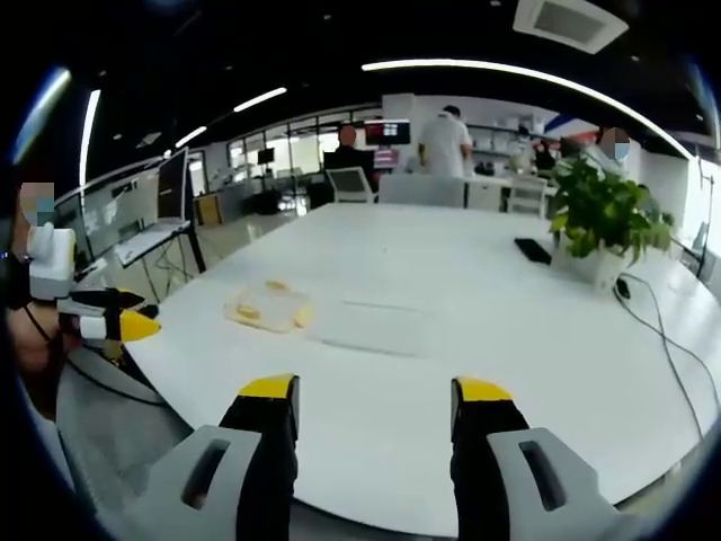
Relative to the camera, the spot at x=527, y=143 sits at a depth of 3.69 meters.
The depth at the spot at x=357, y=195 is 2.38 meters.
The estimated distance from the spot at x=236, y=197 to the spot at x=206, y=140 is 2.48 meters.
From where the picture was taken, the spot at x=206, y=140 is about 4.52 meters away.
The spot at x=481, y=215 sits 0.95 meters from the camera.
